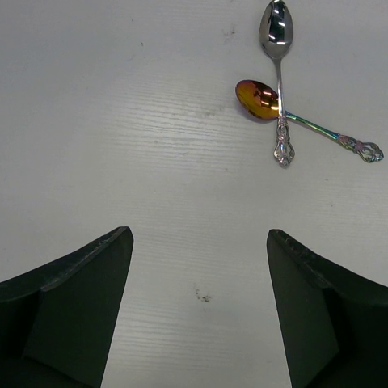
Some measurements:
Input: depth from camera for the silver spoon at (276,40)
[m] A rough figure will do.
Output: 0.31 metres
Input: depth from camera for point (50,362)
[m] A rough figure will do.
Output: 0.08 metres
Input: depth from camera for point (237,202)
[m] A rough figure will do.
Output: 0.31 metres
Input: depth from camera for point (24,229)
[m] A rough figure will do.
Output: 0.32 metres
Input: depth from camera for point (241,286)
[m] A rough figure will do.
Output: 0.31 metres
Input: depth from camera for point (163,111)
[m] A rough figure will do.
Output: 0.32 metres
